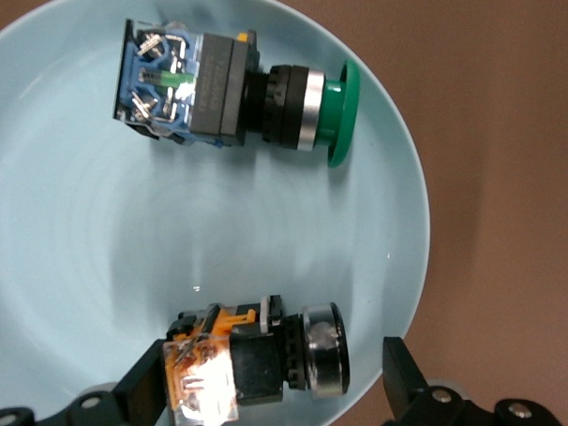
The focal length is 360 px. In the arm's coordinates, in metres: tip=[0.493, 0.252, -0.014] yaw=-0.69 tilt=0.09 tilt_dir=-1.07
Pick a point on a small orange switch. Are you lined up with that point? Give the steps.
Small orange switch: pixel (254, 359)
Spot straight below the gripper: (280, 346)
Error right in the image ≈ -0.009 m
Error up in the image ≈ 0.013 m (as if seen from straight overhead; perspective puts the point's pixel below the landing spot)
Image right, in the arm's axes = (cos(yaw), sin(yaw)) = (cos(-0.69), sin(-0.69)) = (0.771, -0.637)
Image up, in the arm's axes = (-sin(yaw), cos(yaw)) = (0.637, 0.771)
Move = error right × image right + error up × image up = -0.009 × (0.771, -0.637) + 0.013 × (0.637, 0.771) = (0.001, 0.016) m
Target = tip + move = (0.493, 0.252) + (0.001, 0.016) = (0.494, 0.268) m
Distance to move = √(0.001² + 0.016²) = 0.016 m
Lined up (within 0.02 m)? 0.016 < 0.02, so yes
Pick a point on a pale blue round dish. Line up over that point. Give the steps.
Pale blue round dish: pixel (67, 252)
Spot straight below the gripper: (280, 346)
Error right in the image ≈ -0.086 m
Error up in the image ≈ 0.049 m
Image right, in the arm's axes = (cos(yaw), sin(yaw)) = (cos(-0.69), sin(-0.69)) = (0.771, -0.637)
Image up, in the arm's axes = (-sin(yaw), cos(yaw)) = (0.637, 0.771)
Move = error right × image right + error up × image up = -0.086 × (0.771, -0.637) + 0.049 × (0.637, 0.771) = (-0.035, 0.093) m
Target = tip + move = (0.493, 0.252) + (-0.035, 0.093) = (0.458, 0.345) m
Distance to move = √((-0.035)² + 0.093²) = 0.099 m
Lined up before moving (within 0.02 m)? 0.099 ≥ 0.02, so no
